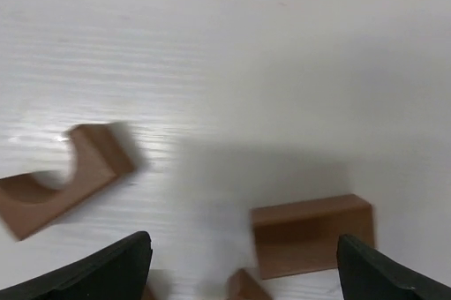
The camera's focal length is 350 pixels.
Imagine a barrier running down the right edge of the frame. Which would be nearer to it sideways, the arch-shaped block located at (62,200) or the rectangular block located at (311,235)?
the rectangular block
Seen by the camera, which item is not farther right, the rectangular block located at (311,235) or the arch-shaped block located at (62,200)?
the arch-shaped block
